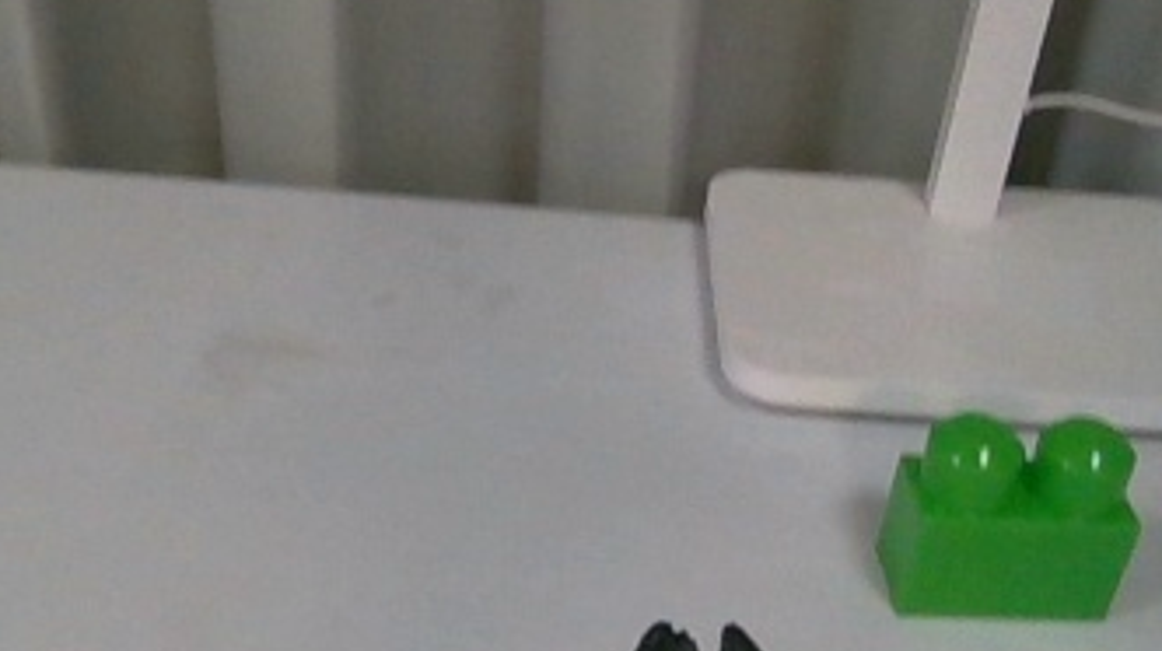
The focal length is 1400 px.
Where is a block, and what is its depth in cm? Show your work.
Pixel: (988, 533)
Edge pixels: (887, 513), (1136, 521)
Span in pixels = √((1136 − 887)² + (521 − 513)²) = 249 px
Real span ≈ 6.8 cm
Depth = focal length × real span / span in pixels = 1400 × 6.8 / 249 = 38.2 cm
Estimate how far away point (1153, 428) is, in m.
0.492
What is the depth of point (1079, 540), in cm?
39.2
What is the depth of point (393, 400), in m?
0.495
